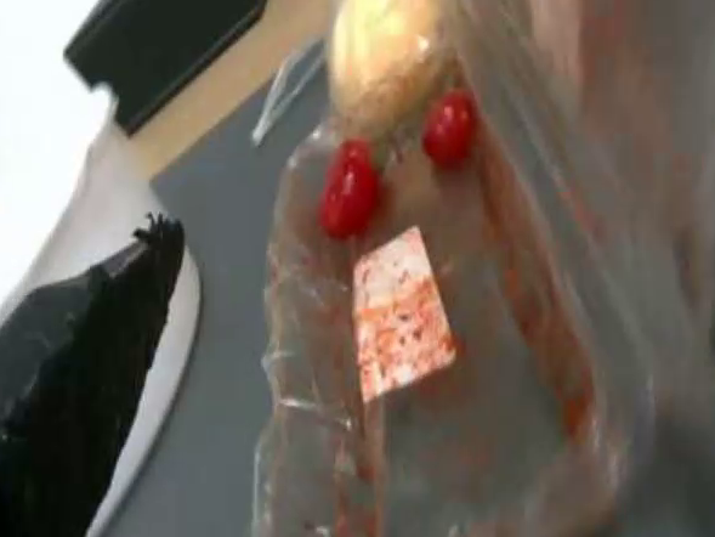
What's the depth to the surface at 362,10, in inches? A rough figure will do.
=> 11 in
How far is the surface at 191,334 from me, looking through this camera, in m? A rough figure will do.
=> 0.31 m
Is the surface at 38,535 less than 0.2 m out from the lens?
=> yep
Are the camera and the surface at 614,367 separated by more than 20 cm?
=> nope
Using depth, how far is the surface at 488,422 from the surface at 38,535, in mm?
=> 120 mm
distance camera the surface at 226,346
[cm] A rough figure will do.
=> 29 cm
